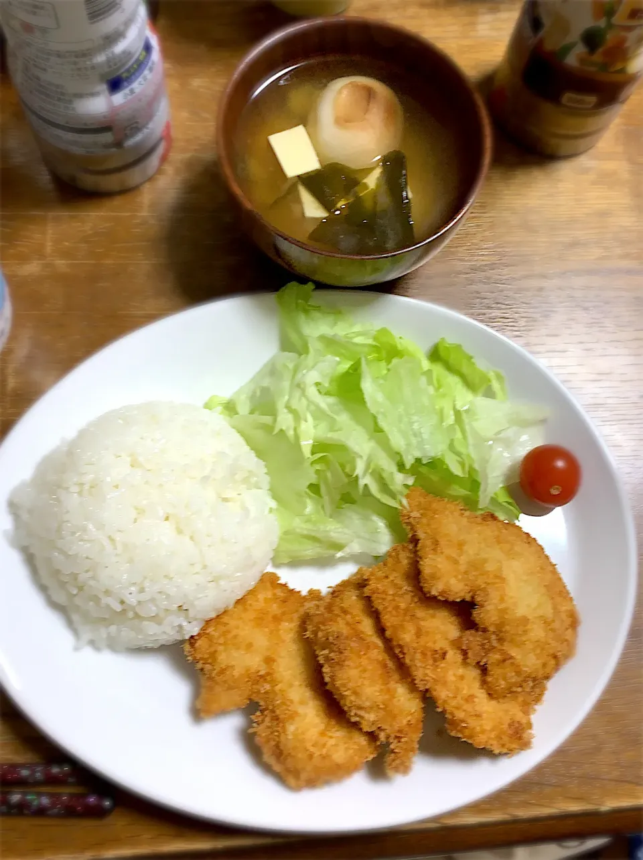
range the shredded lettuce @ (373,430) to the fried food slice @ (496,590) (inches): 3
the shredded lettuce tip-to-tip length (inches): 6
the breaded chicken katsu @ (394,647) breadth (inches): 6
